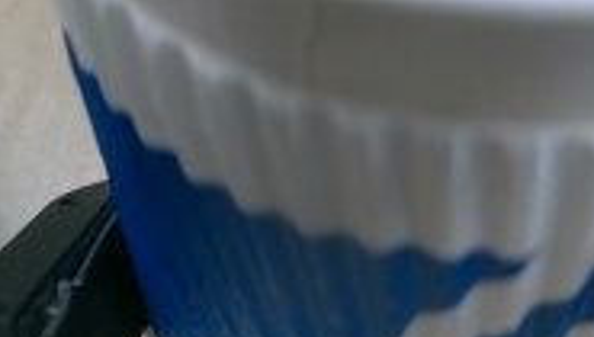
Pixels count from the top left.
<question>For this image, is the surface at (46, 328) less than 3 cm away from the camera? True or false?</question>
<answer>False</answer>
<question>Checking: how far is the surface at (20, 277) from my camera right now (cm)?</question>
<answer>7.2 cm</answer>
<question>Is the surface at (1, 197) less than 24 cm out from the lens? True or false?</question>
<answer>True</answer>
